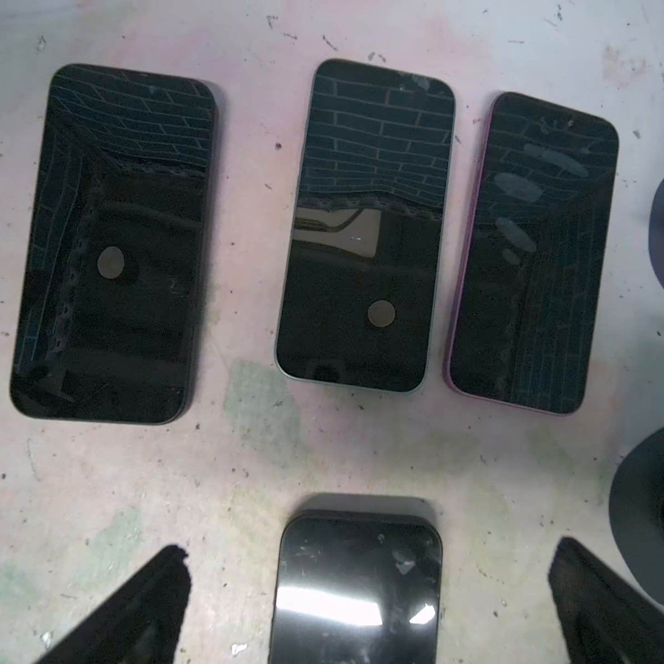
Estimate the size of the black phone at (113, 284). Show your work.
True size ~ 14.9 cm
Edges: (96, 420), (141, 72)
Size in the image = sqrt((141 - 96)**2 + (420 - 72)**2) = 351 px
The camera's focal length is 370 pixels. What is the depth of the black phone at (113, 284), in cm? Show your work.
Distance from the camera = focal length * true size / size in the image = 370 * 14.9 / 351 = 15.7 cm
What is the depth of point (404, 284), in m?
0.18
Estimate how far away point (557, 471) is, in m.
0.19
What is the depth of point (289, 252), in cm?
17.4
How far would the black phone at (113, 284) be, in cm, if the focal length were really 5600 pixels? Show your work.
Distance from the camera = focal length * true size / size in the image = 5600 * 14.9 / 351 = 237.7 cm
